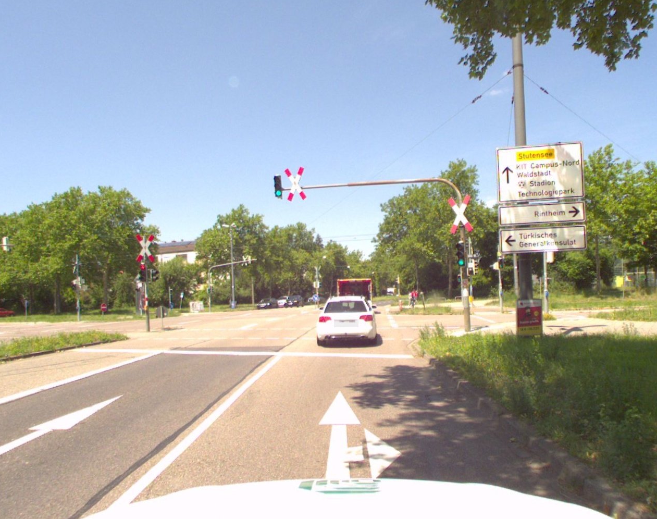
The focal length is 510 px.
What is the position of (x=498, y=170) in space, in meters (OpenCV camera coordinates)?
(4.17, -2.15, 12.54)

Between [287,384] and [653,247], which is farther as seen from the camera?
[653,247]

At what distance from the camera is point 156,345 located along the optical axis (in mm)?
16080

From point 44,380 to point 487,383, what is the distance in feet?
26.6

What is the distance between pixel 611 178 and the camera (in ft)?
148

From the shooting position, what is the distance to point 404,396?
726 centimetres

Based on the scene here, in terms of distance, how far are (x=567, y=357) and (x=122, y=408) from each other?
7.48 metres

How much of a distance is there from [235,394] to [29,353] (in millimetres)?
9379

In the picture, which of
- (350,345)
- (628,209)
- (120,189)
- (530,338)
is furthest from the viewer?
(120,189)

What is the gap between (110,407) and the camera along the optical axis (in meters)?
7.03

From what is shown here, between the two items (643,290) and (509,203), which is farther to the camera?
(643,290)

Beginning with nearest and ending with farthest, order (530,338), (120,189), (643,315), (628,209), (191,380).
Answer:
(191,380), (530,338), (643,315), (628,209), (120,189)

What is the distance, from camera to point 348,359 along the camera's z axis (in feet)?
37.4

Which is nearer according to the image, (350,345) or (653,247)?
(350,345)

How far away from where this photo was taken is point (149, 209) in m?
66.1

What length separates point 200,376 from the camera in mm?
9630

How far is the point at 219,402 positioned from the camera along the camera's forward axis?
7.10m

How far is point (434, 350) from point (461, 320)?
11537mm

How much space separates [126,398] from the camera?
24.9ft

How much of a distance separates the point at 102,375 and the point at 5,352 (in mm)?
5329

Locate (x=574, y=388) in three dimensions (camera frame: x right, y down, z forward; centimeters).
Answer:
(232, 121, 470)

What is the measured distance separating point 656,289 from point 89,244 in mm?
58868

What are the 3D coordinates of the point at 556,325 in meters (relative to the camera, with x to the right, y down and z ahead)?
(7.87, 2.27, 17.34)
